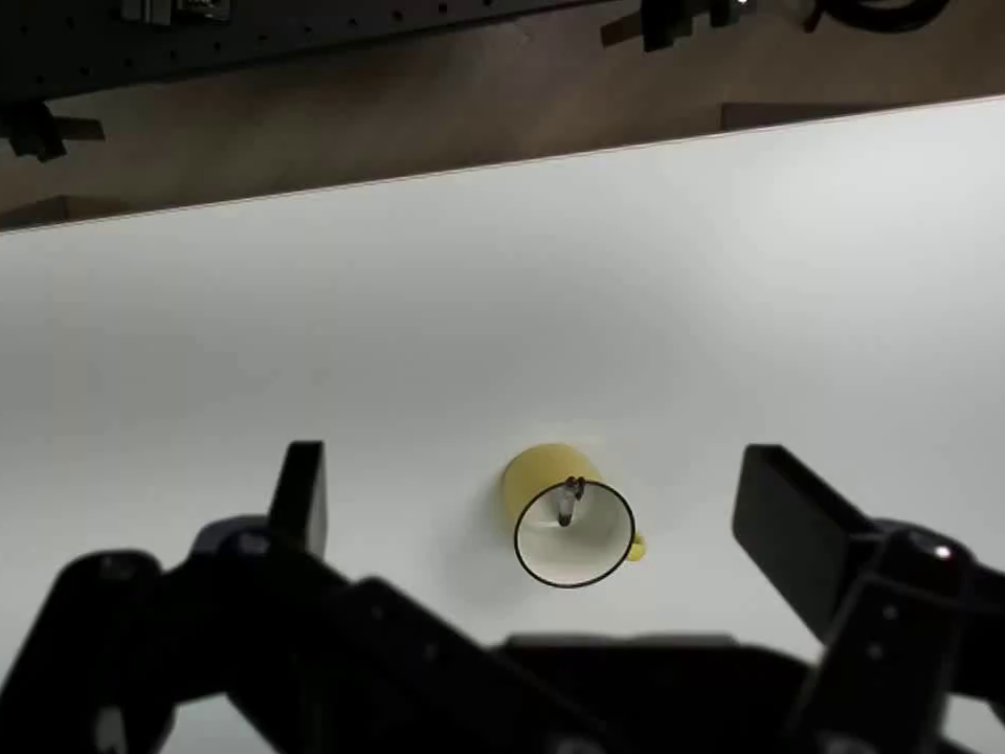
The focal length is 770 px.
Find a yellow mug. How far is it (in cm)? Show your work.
Pixel: (577, 537)
Endpoints: (531, 447), (597, 580)
Size in the image = √((597 - 531)² + (580 - 447)²) = 148 px
Real size ≈ 11.8 cm
Distance from the camera = focal length × real size / size in the image = 770 × 11.8 / 148 = 61.4 cm
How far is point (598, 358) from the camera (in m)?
0.630
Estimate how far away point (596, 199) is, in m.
0.585
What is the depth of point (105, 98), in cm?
125.5
